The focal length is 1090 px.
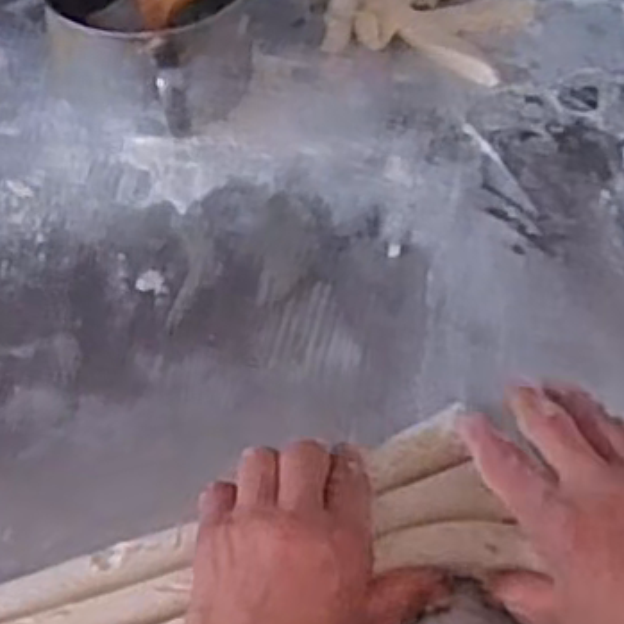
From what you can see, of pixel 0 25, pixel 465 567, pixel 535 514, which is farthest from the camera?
pixel 0 25

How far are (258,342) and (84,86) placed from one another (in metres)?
0.217

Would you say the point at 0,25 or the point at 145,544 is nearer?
the point at 145,544

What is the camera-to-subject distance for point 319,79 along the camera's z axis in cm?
76.5

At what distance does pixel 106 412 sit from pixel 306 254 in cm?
16.0

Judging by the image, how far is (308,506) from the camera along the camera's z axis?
0.485m

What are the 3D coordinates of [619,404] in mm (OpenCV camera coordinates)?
(164, 49, 603)

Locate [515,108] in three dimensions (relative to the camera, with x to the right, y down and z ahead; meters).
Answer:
(0.140, -0.141, 0.749)

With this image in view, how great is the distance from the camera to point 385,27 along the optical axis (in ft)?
2.573

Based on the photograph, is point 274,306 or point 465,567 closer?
point 465,567

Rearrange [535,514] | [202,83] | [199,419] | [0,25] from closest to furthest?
1. [535,514]
2. [199,419]
3. [202,83]
4. [0,25]

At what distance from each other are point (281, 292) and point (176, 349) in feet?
0.239

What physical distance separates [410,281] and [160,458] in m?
0.186

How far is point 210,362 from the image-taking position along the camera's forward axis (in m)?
0.610

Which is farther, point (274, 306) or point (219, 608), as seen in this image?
point (274, 306)

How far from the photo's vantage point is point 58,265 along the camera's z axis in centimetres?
65.0

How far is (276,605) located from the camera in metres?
0.454

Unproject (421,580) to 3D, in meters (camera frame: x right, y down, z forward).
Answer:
(0.048, 0.120, 0.506)

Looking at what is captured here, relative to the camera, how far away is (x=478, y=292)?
2.112 ft

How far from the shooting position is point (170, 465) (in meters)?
0.557

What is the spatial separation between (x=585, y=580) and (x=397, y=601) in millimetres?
91

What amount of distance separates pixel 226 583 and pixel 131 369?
0.170m

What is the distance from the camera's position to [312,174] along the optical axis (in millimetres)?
708
